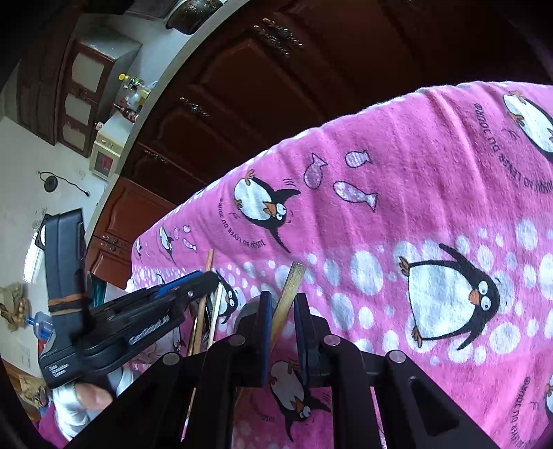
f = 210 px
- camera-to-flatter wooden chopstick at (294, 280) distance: 13.4cm
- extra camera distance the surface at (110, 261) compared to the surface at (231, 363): 87.8cm
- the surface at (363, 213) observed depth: 10.6cm
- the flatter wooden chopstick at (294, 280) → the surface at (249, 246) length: 5.2cm
